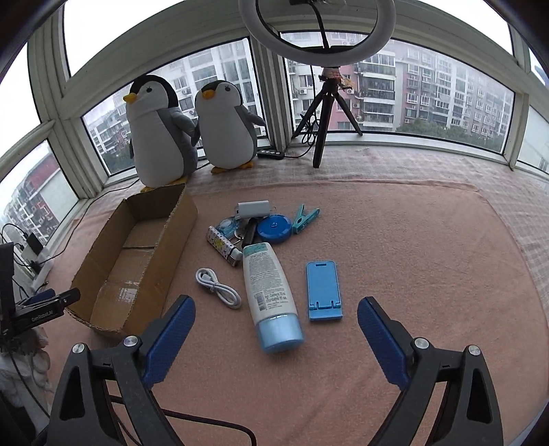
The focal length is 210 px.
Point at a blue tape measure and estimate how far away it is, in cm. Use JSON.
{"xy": [275, 228], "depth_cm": 30.3}
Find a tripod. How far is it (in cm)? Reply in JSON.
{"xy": [328, 93], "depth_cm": 36.2}
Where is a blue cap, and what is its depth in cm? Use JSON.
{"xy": [279, 333], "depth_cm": 18.6}
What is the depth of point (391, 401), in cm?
13.9
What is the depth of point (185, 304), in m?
0.10
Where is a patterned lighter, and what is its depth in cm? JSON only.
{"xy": [216, 239], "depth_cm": 30.4}
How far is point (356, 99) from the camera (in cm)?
43.7
